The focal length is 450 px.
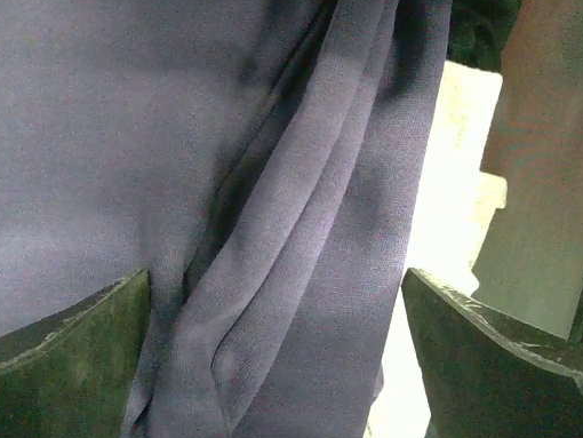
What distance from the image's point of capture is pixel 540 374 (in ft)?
0.20

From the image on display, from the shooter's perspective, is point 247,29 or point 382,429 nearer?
point 247,29

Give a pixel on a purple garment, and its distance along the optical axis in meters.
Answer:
(73, 102), 0.142 meters

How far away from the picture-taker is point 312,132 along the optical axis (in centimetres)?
12.5

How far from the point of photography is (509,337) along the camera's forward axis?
0.08 m

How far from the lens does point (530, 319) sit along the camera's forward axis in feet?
0.58

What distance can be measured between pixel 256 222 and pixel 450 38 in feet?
0.37

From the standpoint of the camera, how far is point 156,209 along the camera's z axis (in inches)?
5.56

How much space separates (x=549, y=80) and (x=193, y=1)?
0.454ft

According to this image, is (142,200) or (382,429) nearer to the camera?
(142,200)

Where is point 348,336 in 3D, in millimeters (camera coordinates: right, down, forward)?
(17, 36, 138)

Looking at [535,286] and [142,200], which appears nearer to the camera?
[142,200]

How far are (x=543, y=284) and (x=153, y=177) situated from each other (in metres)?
0.15

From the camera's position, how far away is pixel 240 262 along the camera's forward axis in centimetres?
12.3

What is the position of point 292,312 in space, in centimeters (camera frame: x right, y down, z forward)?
(0.0, 2.6, 12.8)

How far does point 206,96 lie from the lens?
5.54 inches

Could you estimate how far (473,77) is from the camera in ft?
0.55

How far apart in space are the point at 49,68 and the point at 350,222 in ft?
0.36
